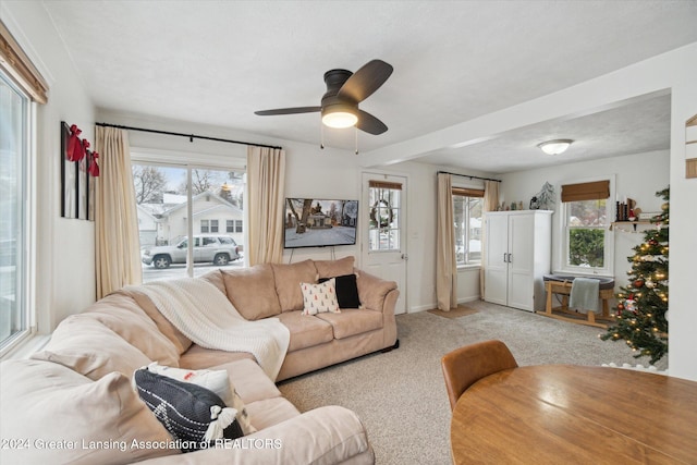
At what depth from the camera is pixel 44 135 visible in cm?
157

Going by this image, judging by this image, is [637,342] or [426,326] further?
[426,326]

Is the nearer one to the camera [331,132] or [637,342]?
[637,342]

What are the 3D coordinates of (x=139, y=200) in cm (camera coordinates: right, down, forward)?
(-219, -33, 323)

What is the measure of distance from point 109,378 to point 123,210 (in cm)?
273

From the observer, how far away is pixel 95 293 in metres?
2.79

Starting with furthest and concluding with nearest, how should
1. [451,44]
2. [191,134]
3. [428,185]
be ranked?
[428,185] → [191,134] → [451,44]

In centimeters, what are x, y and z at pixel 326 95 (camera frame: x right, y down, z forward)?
(-15, -94, 210)

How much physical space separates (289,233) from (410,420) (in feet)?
7.99

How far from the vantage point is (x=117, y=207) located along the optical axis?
2.94 metres

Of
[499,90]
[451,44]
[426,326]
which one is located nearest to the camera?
[451,44]

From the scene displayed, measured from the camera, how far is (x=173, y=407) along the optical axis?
1020 millimetres

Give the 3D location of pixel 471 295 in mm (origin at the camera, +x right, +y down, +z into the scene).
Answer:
(2321, 1197, 5840)

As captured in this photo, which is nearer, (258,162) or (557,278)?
(258,162)

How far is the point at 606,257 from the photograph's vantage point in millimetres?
4750

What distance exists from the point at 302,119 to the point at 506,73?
1.87m

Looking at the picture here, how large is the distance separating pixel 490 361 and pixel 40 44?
2.60 metres

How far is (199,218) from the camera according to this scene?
353 centimetres

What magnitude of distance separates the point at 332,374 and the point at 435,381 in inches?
37.3

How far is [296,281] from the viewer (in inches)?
142

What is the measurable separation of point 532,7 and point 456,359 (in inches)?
68.2

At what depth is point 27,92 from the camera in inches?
56.9

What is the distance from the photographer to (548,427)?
0.95m
